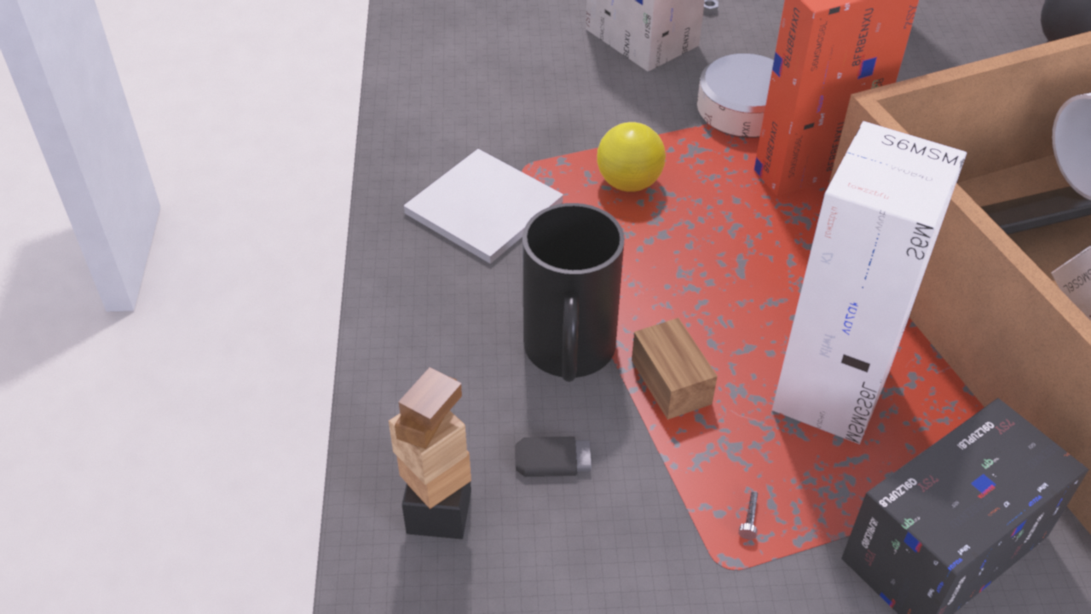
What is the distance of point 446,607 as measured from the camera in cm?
71.3

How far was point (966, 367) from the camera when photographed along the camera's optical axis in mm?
827

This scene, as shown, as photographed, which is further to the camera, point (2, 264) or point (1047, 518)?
point (2, 264)

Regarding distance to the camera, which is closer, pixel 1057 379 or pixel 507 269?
pixel 1057 379

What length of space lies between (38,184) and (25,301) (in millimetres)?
304

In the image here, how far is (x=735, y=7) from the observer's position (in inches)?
45.79

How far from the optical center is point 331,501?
76.4 cm

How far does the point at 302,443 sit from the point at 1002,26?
1135 millimetres

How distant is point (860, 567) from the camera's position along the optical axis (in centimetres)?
72.2

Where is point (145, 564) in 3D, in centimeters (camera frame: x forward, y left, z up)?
(161.7, 55.9, -35.9)

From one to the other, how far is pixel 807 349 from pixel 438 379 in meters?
0.25

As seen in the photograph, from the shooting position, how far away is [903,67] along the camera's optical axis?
109.6 centimetres

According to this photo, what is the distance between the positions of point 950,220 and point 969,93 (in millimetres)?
157

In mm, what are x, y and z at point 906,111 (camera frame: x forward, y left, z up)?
(886, -276, 150)

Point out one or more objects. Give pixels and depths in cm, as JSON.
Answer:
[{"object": "mug", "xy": [571, 291], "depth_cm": 76.7}, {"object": "plug", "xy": [552, 456], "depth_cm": 77.8}]

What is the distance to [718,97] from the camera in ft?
3.30

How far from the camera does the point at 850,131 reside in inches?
34.80

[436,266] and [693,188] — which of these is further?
[693,188]
